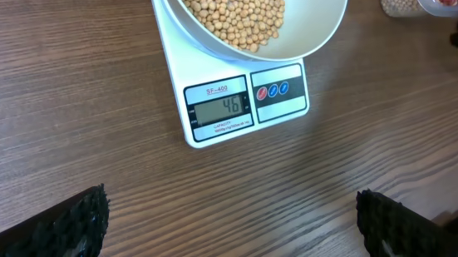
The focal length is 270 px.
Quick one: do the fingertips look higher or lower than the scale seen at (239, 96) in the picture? lower
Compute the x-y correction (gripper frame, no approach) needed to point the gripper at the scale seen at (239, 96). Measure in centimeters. right: 0.1 centimeters and down: 3.9 centimeters
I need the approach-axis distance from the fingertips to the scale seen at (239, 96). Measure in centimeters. 18.4 centimeters
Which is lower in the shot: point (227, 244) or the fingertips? point (227, 244)
